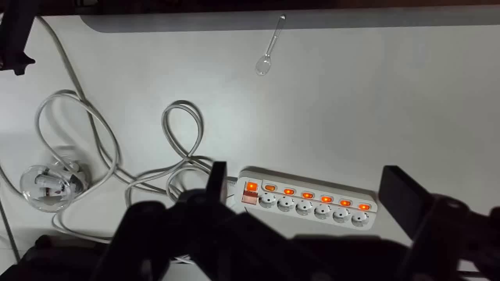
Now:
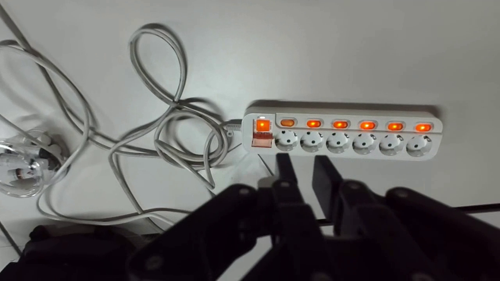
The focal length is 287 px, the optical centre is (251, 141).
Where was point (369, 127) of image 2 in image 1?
[327, 201]
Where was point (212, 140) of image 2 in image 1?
hidden
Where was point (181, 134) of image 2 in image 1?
[186, 181]
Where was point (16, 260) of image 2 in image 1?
[15, 263]
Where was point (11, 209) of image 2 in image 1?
[24, 217]
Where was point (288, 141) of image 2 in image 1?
[268, 200]
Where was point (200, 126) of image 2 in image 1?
[203, 177]
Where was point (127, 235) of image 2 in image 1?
hidden
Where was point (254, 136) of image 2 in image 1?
[244, 193]
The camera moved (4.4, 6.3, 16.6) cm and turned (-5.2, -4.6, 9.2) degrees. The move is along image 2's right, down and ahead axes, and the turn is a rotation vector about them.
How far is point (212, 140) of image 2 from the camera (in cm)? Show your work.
Match in image 1: hidden, so can't triangulate
Estimated depth ≈ 53.2 cm
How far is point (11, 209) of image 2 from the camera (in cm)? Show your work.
Match in image 1: (24, 217)
Lens distortion: small
With the camera's turn undone = (24, 217) rotated by (5.2, 4.6, -9.2) degrees = (76, 217)
Parallax in x = 76 - 11 = 65 px
Pixels from centre = 76 - 251 = -175 px
Depth = (focal length * move right - pixels from centre * move ahead) / parallax = (287 * 4.4 - (-175) * 16.6) / 65 = (1262.8 - (-2905)) / 65 = 4167.8 / 65 = 64.1 cm
